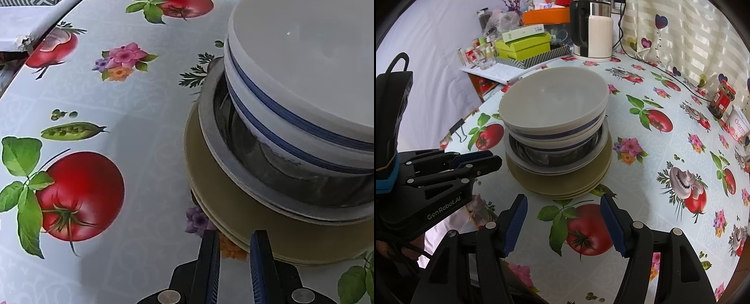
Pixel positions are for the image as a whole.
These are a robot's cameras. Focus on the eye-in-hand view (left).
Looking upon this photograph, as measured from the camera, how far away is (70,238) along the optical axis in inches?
6.82

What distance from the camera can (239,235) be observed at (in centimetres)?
14.2

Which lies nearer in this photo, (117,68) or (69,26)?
(117,68)

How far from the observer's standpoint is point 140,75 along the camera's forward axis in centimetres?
25.2

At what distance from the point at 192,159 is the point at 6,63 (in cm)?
68.1

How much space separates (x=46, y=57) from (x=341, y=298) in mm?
332

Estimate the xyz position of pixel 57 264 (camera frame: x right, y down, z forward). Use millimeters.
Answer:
(-84, 69, 163)

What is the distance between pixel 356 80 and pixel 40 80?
0.26m

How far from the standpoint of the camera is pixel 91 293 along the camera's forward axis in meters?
0.15

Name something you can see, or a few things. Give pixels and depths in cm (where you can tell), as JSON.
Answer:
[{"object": "counter", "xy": [147, 112], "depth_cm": 22.7}, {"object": "top bowl", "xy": [339, 55]}, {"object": "wide grey-rimmed metal bowl", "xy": [310, 198], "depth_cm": 12.6}]

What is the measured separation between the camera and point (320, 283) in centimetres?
15.1

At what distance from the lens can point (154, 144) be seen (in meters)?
0.21

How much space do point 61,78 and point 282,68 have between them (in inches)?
8.76

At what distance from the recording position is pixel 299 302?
6.9 centimetres

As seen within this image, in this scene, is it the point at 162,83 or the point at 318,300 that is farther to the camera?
the point at 162,83

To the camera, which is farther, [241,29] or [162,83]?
[162,83]

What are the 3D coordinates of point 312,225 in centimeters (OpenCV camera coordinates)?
(6.5, 3.8, 14.0)

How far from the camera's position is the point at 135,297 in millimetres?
152
